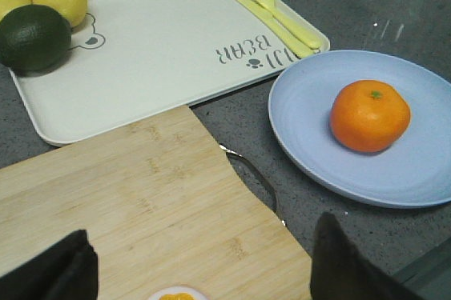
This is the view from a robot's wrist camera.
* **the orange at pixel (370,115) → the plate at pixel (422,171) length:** 8.6cm
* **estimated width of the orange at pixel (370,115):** 7.1cm
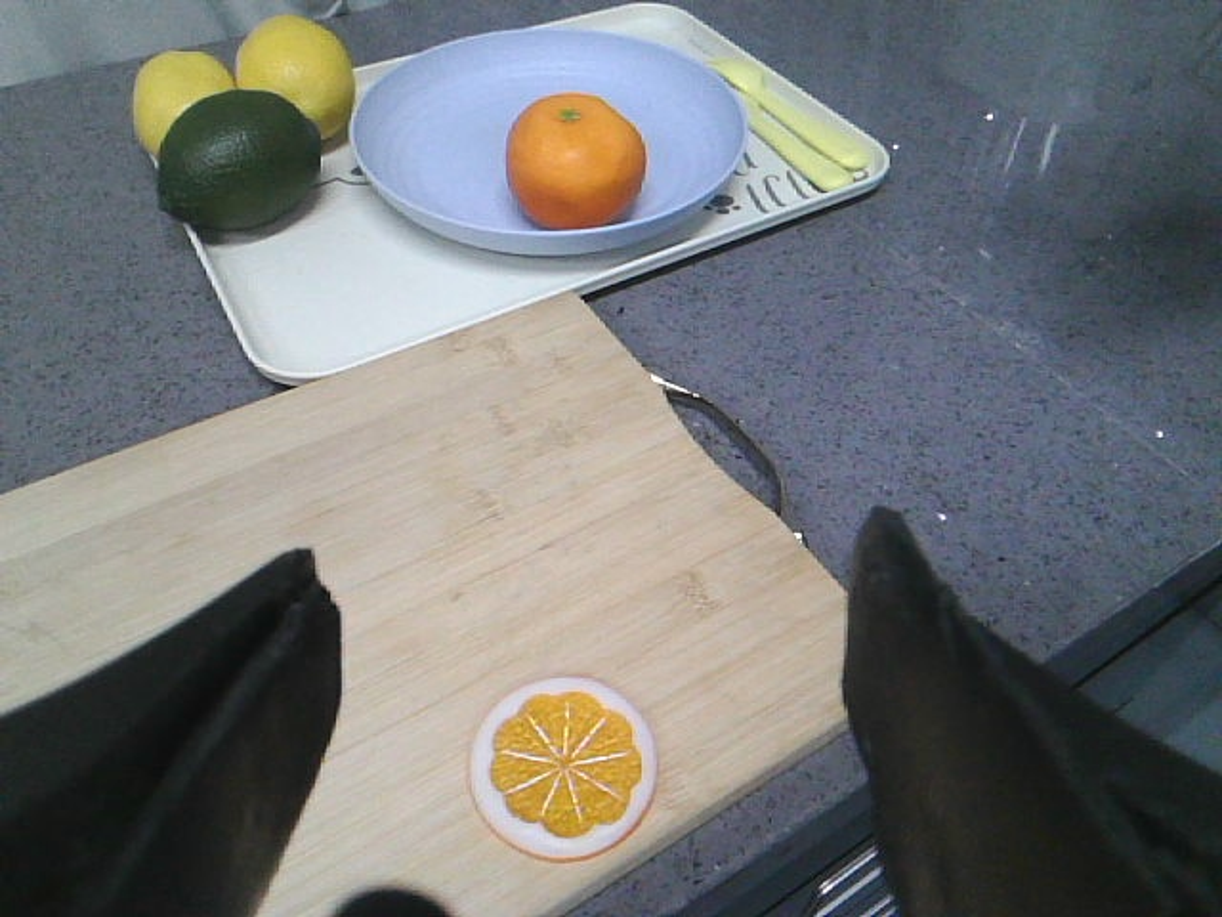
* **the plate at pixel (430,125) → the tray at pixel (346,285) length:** 15.6cm
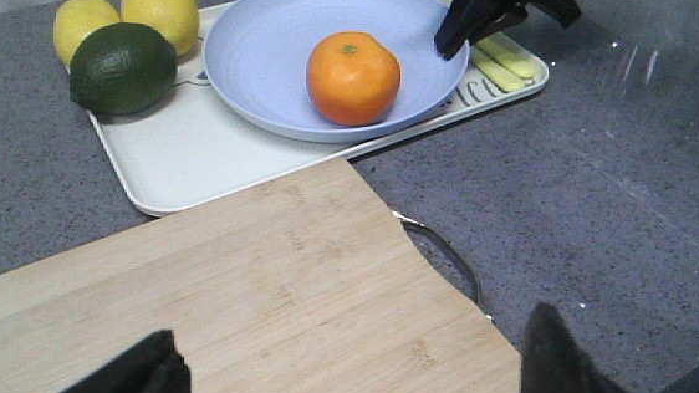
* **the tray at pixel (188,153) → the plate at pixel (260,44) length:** 17.0cm
